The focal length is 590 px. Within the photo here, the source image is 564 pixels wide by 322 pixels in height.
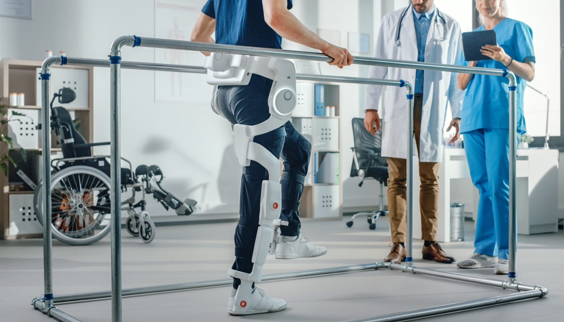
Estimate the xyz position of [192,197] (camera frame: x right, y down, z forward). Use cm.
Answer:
(-77, 31, 510)

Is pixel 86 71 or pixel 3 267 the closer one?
pixel 3 267

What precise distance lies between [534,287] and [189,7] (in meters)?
3.81

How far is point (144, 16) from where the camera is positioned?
488cm

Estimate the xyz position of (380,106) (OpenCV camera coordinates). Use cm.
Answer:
(102, -56, 605)

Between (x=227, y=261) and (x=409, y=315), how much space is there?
4.76 feet

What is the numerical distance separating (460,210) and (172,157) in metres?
2.41

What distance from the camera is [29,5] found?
14.6 feet

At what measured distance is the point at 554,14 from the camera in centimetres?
499

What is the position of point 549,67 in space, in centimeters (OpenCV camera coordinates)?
(230, -81, 503)

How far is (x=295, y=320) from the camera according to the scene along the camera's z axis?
190 centimetres

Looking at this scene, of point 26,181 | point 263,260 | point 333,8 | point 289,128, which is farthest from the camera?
point 333,8

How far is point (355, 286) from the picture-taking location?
244 centimetres

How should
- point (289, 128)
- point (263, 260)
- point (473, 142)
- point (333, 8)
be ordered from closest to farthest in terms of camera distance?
point (263, 260)
point (289, 128)
point (473, 142)
point (333, 8)

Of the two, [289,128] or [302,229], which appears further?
[302,229]

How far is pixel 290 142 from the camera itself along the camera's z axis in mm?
2265

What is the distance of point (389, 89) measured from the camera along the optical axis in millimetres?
3089

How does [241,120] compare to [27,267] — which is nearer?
[241,120]

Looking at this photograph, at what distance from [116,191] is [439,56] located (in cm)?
205

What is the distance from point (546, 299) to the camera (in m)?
2.20

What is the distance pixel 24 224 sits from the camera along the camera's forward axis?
4138mm

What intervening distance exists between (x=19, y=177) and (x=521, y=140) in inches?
151

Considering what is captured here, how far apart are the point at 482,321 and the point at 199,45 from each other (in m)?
1.23
